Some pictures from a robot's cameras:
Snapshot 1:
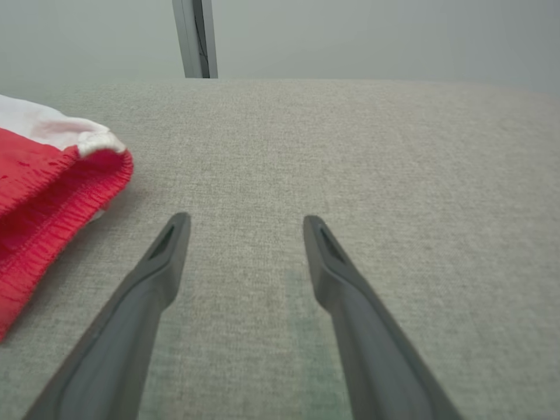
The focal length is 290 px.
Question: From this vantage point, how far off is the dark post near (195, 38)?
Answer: approximately 21.3 inches

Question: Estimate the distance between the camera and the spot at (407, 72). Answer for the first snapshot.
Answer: approximately 23.3 inches

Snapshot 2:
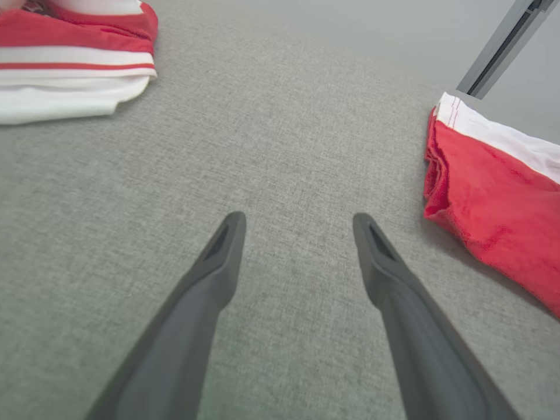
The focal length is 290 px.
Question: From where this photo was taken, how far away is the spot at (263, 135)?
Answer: approximately 7.4 inches

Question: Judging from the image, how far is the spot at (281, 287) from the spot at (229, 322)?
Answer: approximately 1.0 inches

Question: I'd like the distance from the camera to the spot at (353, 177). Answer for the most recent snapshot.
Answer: approximately 7.0 inches

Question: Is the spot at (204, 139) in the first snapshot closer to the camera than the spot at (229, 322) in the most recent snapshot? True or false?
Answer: false

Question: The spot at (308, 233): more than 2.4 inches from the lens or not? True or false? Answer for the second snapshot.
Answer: true

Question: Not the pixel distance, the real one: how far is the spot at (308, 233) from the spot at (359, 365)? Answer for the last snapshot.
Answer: approximately 2.5 inches

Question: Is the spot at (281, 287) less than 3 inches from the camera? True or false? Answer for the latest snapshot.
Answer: false

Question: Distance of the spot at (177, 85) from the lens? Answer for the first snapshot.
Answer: approximately 10.9 inches

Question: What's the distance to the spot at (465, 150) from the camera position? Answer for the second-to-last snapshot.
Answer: approximately 8.0 inches

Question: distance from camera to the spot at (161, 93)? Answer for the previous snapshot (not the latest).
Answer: approximately 10.2 inches

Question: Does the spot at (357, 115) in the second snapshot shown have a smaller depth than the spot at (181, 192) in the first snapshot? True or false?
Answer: false

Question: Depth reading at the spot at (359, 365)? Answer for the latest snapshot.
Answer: approximately 4.6 inches

